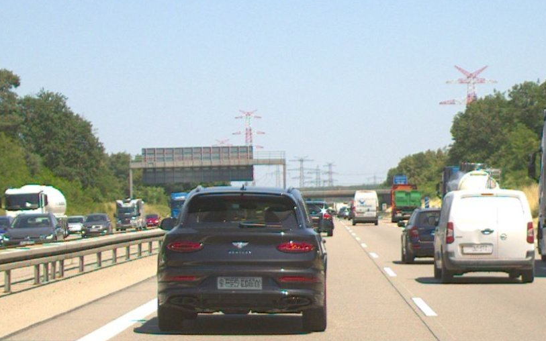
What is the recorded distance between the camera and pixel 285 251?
80.6ft

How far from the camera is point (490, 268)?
139 feet

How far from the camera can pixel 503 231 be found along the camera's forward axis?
4235 centimetres

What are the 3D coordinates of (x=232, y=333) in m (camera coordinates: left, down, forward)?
(0.48, 1.90, 26.94)

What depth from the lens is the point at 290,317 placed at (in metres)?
25.3

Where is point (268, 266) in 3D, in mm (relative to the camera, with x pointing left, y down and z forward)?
(47, 1010, 24429)

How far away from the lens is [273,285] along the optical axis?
2428 centimetres

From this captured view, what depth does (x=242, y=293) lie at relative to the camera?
2459 cm

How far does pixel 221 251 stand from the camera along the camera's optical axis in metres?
24.4

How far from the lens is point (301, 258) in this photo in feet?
80.6

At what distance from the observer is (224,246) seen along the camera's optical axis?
24.5 m

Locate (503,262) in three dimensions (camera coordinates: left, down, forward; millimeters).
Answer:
(-4231, 1684, 42238)
